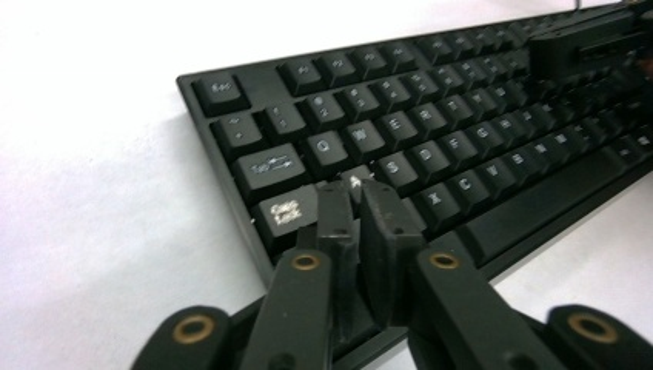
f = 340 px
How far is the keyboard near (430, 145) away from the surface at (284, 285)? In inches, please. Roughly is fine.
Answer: 4
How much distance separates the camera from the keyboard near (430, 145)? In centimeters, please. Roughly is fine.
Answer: 15
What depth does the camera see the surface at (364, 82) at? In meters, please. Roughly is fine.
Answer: 0.16
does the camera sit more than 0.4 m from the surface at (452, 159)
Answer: No.
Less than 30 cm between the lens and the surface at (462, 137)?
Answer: Yes.
